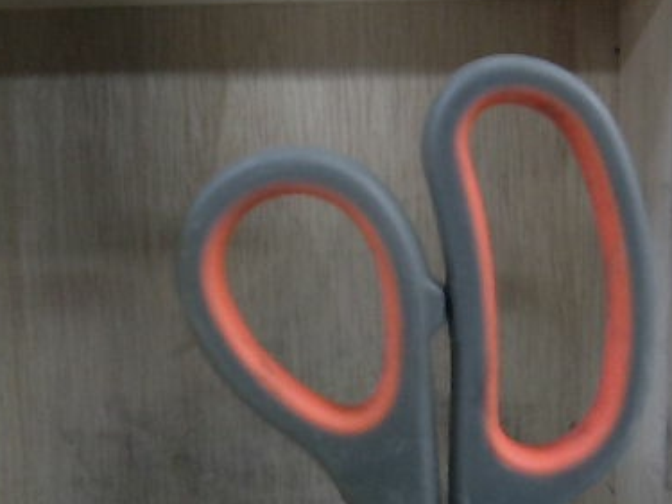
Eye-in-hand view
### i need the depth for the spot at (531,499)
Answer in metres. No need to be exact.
0.14 metres.

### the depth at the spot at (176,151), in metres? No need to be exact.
0.21 metres.

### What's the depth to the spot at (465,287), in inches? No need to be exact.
6 inches.

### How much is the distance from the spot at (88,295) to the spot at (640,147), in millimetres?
140 millimetres.

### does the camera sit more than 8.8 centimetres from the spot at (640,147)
Yes.

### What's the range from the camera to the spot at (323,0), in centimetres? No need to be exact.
20 centimetres.

